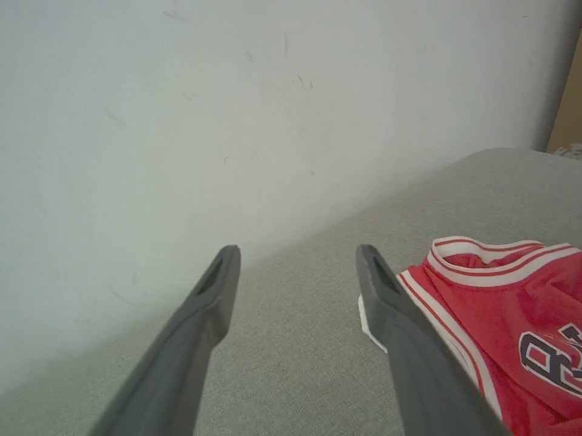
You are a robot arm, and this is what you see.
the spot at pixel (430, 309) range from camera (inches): 11.4
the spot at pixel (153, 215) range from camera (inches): 18.5
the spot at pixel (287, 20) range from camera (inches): 16.8
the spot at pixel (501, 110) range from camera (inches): 29.3
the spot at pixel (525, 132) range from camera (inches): 33.3
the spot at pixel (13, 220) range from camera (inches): 15.5
